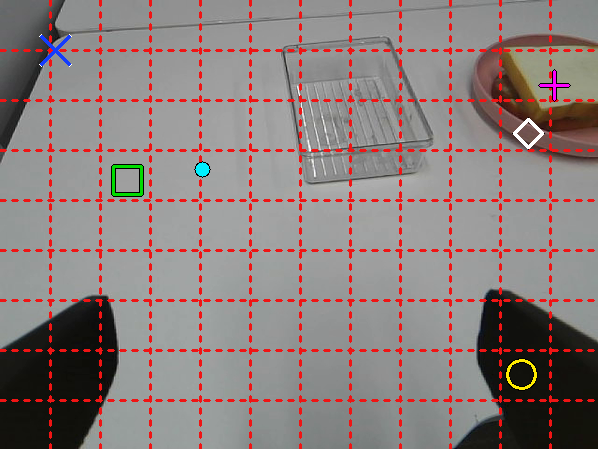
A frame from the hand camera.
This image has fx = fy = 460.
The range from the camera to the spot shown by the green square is 487 mm.
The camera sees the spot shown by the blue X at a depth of 651 mm.
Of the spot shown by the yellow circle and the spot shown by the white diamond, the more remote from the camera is the spot shown by the white diamond.
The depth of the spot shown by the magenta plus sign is 519 mm.
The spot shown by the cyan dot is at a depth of 495 mm.
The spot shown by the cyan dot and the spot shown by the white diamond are 349 mm apart.
